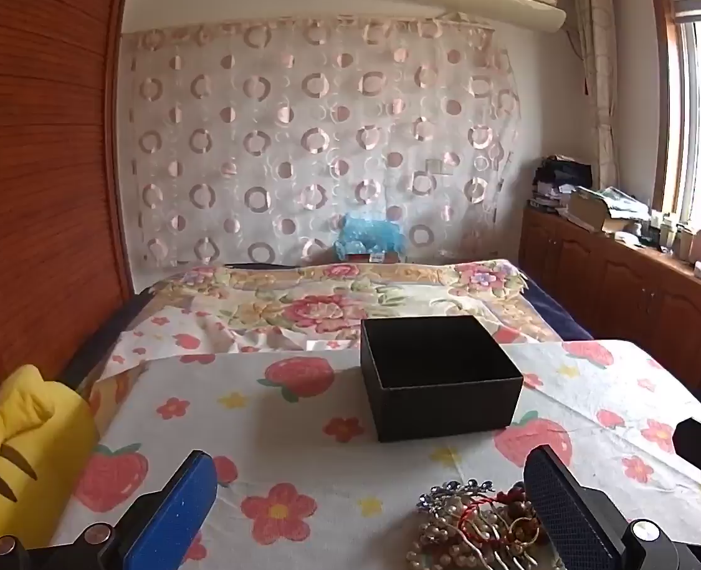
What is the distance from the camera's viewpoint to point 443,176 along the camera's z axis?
213.1 centimetres

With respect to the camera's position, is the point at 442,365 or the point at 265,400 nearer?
the point at 265,400

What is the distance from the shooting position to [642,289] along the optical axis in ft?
4.145

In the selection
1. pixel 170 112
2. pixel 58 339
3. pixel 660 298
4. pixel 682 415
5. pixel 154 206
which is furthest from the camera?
pixel 154 206

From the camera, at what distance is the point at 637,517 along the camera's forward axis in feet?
0.645

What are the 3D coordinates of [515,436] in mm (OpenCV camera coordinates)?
(150, 133, 304)

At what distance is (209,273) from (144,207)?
3.234 ft

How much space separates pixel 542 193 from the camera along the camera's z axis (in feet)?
6.910

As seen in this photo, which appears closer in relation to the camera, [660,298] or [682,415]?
[682,415]

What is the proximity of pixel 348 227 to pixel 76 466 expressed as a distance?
75.51 inches

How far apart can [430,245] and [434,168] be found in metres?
0.462

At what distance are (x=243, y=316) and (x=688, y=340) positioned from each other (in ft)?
5.233

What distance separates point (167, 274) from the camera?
7.093ft

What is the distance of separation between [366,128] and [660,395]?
1.988 m

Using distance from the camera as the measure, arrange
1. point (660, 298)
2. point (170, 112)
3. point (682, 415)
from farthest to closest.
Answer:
point (170, 112) > point (660, 298) > point (682, 415)

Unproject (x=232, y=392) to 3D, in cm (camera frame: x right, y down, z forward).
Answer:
(-12.3, 10.7, 37.1)

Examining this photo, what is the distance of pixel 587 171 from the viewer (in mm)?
1908

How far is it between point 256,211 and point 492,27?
180.9 cm

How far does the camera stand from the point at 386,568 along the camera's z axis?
7.53 inches

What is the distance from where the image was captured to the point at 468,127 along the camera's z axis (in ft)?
6.646

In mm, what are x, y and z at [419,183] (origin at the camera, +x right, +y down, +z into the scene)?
(391, -599, 2151)

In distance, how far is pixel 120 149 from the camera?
1875 millimetres

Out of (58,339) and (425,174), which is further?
(425,174)
